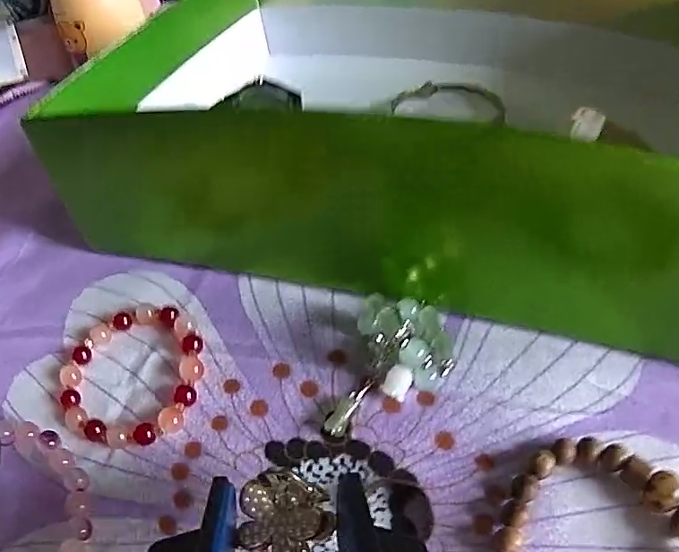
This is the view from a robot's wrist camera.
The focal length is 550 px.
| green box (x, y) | (433, 216) |
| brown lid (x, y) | Brown lid not visible |
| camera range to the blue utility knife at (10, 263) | No blue utility knife in this image |
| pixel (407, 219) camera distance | 16.3 cm |
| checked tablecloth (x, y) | No checked tablecloth in this image |
